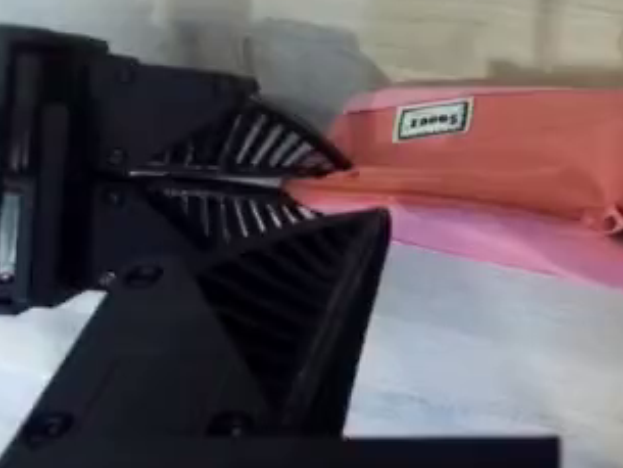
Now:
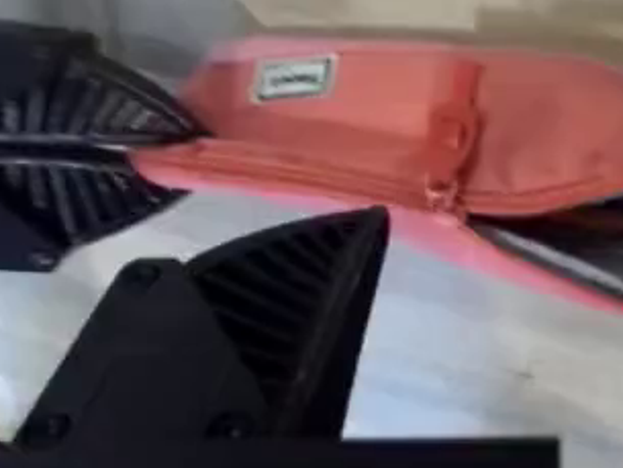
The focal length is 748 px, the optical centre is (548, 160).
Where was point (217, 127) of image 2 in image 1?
[365, 167]
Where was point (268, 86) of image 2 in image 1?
[407, 128]
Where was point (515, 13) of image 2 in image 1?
out of view
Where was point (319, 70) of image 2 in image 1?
[458, 111]
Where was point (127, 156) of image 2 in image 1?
[293, 190]
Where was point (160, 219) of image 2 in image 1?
hidden
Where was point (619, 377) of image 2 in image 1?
out of view
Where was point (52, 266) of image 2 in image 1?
hidden
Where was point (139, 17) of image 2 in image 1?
[276, 79]
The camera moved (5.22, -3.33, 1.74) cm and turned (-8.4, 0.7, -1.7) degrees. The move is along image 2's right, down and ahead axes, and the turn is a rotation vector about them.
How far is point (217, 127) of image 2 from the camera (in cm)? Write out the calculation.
In image 1: (365, 167)
Lens distortion: small
With the camera's turn undone = (365, 167) rotated by (8.4, -0.7, 1.7) degrees = (355, 51)
Shift in x = 355 − 217 = 138 px
Pixels from centre = 355 − 548 = -193 px
Depth = (focal length × move right − pixels from centre × move ahead) / shift = (748 × 5.22 − (-193) × 1.74) / 138 = (3904.56 − (-335.82)) / 138 = 4240.38 / 138 = 30.7 cm
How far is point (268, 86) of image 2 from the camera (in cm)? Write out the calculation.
In image 1: (407, 128)
Lens distortion: small
With the camera's turn undone = (407, 128) rotated by (8.4, -0.7, 1.7) degrees = (398, 12)
Shift in x = 398 − 268 = 130 px
Pixels from centre = 398 − 548 = -150 px
Depth = (focal length × move right − pixels from centre × move ahead) / shift = (748 × 5.22 − (-150) × 1.74) / 130 = (3904.56 − (-261)) / 130 = 4165.56 / 130 = 32.0 cm
